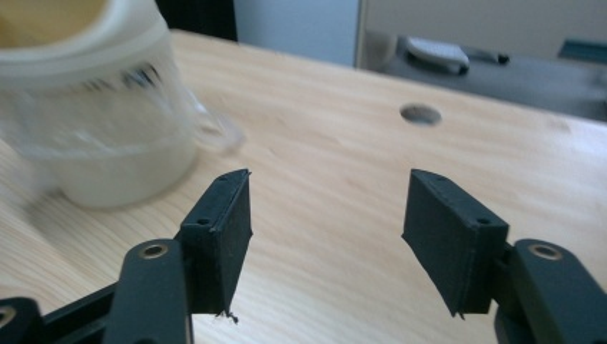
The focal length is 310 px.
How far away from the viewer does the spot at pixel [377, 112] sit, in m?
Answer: The camera is 0.393 meters from the spot at pixel [377, 112].
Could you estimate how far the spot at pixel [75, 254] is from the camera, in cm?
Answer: 24.2 centimeters from the camera.
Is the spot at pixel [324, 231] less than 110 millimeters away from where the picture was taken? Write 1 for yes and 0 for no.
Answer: 0
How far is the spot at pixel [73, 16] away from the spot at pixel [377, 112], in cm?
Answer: Roughly 31.1 centimeters.
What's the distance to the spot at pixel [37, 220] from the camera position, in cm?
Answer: It's about 27.0 centimeters away.
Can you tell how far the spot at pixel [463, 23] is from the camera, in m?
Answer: That's 1.254 meters.
